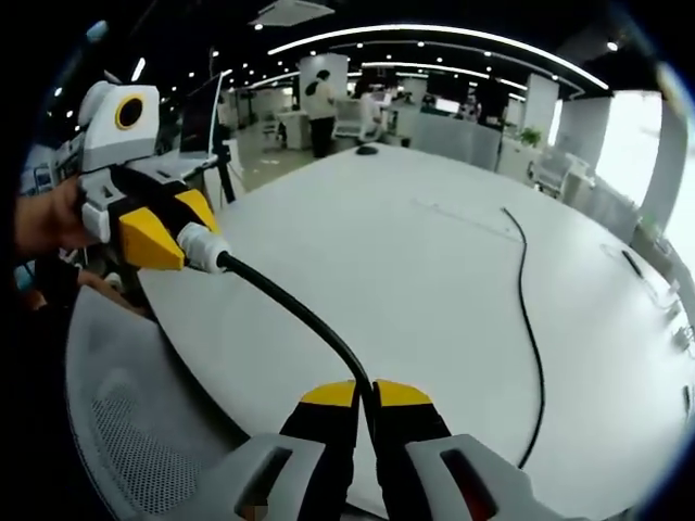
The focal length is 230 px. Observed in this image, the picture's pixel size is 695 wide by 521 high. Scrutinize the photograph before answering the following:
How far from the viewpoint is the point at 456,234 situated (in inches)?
18.06

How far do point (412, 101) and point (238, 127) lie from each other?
13.942 feet

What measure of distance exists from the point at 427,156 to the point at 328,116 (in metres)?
2.532

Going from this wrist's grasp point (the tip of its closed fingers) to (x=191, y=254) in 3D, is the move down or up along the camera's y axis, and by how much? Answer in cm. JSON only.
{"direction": "up", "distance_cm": 7.0}

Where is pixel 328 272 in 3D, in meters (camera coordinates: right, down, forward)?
(-0.048, 0.005, 0.370)

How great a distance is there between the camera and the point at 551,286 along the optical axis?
1.131 feet

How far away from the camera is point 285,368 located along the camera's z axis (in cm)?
24.7

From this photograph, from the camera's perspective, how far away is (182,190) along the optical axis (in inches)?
4.75

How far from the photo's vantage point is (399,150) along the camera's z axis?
1013 mm

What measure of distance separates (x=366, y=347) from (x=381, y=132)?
129.07 inches

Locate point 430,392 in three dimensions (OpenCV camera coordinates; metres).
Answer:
(0.082, 0.139, 0.226)

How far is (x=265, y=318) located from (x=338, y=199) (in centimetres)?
37.7

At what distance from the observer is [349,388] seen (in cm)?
9.4

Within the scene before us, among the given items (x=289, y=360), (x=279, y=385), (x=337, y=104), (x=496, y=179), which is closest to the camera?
(x=279, y=385)

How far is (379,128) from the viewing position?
9.042ft

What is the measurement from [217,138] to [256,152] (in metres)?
4.062

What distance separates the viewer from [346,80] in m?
4.110

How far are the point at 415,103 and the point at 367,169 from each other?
5180 millimetres

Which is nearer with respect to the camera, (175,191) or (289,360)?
(175,191)

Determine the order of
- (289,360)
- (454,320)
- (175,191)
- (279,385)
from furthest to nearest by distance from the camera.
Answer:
(454,320), (289,360), (279,385), (175,191)

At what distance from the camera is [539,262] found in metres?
0.400

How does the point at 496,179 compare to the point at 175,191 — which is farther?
the point at 496,179

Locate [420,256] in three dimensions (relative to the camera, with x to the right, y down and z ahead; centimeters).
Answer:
(11.3, -2.4, 40.3)

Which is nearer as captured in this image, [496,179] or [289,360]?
[289,360]

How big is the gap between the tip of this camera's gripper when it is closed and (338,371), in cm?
13.7

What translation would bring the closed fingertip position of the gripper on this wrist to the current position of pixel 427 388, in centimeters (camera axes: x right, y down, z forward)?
(7.5, 7.3, 10.5)

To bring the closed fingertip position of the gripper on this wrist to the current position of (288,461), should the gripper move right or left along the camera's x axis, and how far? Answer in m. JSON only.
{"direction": "left", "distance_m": 0.022}
